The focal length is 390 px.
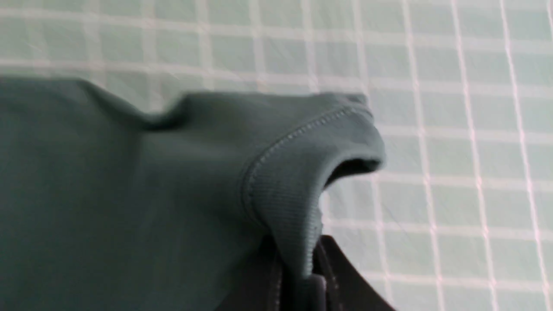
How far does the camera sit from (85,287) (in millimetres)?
247

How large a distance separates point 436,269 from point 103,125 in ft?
0.93

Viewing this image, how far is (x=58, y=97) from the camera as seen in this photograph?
11.35 inches

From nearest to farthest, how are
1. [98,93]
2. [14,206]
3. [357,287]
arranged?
[357,287] < [14,206] < [98,93]

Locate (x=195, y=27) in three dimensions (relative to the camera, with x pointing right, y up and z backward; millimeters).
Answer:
(-75, 114, -330)

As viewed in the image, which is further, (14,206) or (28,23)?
(28,23)

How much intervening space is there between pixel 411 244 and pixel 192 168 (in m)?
0.20

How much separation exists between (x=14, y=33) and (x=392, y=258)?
1.175ft

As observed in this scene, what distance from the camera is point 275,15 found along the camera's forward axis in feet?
1.10

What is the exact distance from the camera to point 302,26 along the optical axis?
1.108 ft

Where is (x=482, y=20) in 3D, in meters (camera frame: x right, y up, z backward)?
(0.176, 0.127, -0.351)

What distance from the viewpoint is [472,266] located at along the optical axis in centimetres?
32.8

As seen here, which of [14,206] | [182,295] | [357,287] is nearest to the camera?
[357,287]

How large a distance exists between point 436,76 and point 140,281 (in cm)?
28.6

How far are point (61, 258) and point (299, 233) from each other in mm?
214

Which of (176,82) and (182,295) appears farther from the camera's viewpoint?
(176,82)

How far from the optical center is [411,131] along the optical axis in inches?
13.31

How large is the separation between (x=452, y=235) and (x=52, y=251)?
0.985 feet

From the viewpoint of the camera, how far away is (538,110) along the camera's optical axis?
34.9 cm

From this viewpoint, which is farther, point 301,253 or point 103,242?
point 103,242

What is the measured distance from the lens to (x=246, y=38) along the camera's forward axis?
0.33 meters

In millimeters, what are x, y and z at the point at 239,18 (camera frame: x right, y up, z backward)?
(-38, 123, -334)

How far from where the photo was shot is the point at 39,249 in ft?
0.83
